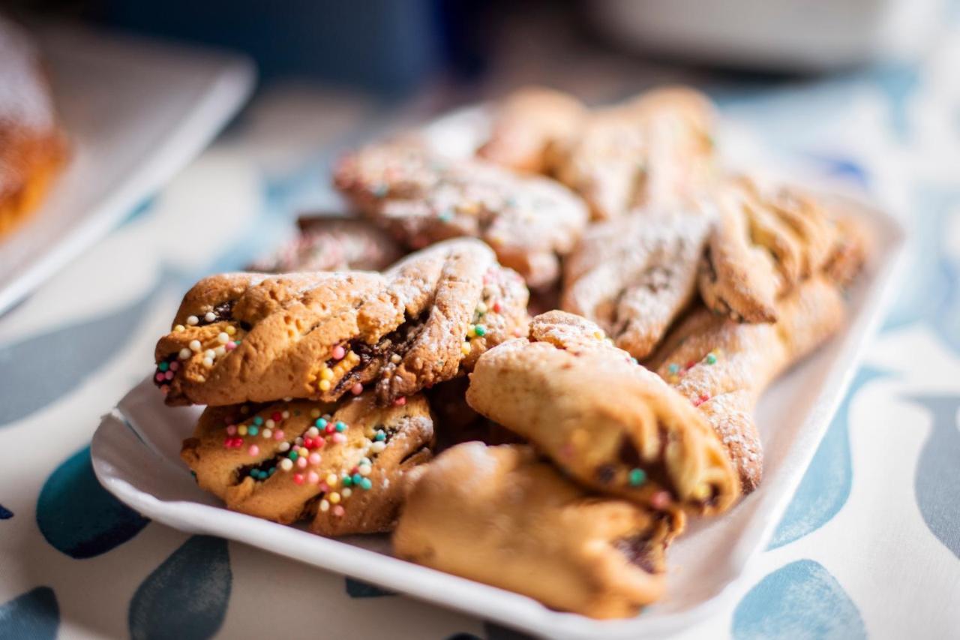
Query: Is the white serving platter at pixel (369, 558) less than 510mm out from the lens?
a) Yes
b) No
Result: a
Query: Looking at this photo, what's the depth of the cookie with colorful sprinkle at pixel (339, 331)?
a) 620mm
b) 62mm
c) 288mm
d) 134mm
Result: c
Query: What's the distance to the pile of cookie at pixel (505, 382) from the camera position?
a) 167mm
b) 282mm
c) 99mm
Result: b
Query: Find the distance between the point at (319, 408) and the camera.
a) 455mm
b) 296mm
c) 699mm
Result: b
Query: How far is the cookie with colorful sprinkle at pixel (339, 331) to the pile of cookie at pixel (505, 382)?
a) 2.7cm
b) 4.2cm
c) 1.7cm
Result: b
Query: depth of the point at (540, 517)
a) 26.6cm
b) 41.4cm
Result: a
